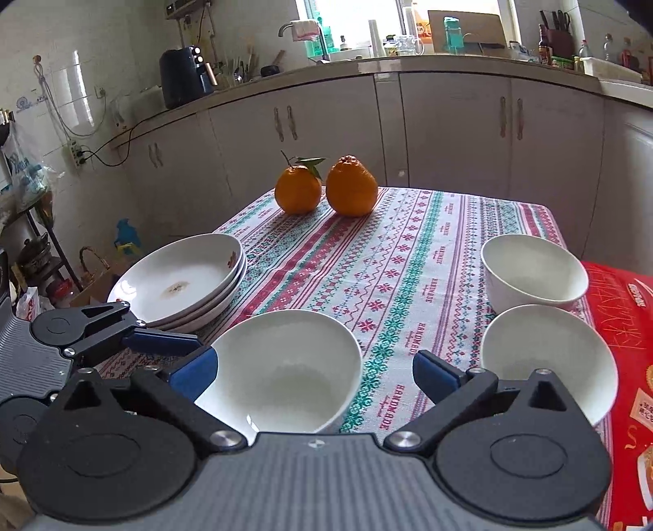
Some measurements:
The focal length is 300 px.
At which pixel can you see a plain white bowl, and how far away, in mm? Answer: [282, 372], 226 mm
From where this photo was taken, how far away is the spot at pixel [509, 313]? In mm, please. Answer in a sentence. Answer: The depth at the spot at pixel [509, 313] is 187 mm.
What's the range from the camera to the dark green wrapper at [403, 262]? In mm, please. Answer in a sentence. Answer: This photo doesn't show any dark green wrapper.
